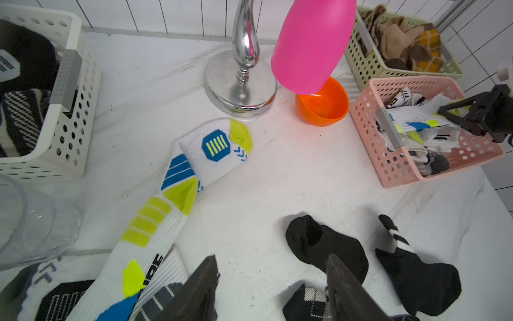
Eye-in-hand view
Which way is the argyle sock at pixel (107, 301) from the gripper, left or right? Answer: Left.
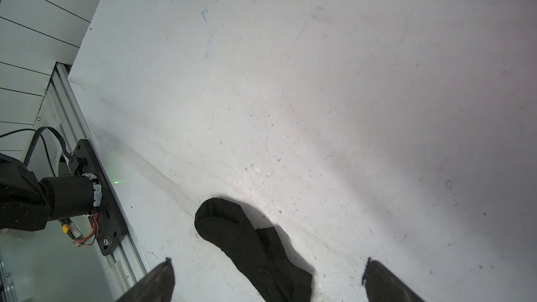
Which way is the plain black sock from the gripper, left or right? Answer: Left.
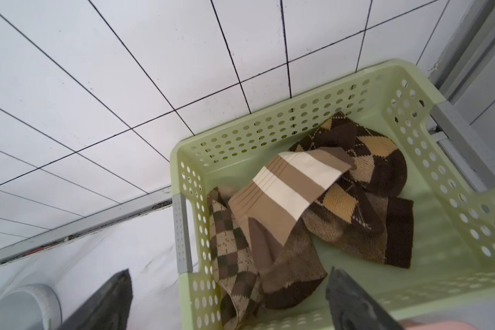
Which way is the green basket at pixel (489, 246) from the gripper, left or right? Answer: Right.
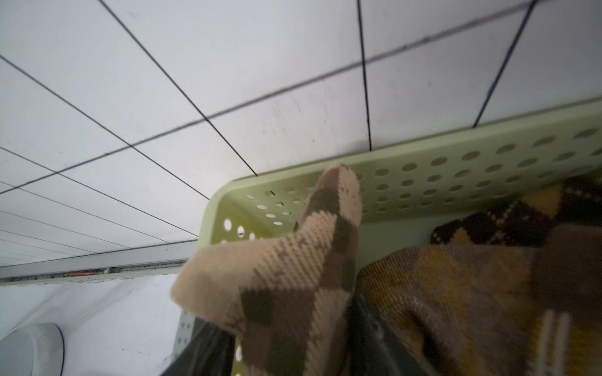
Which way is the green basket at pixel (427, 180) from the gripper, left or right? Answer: Right.
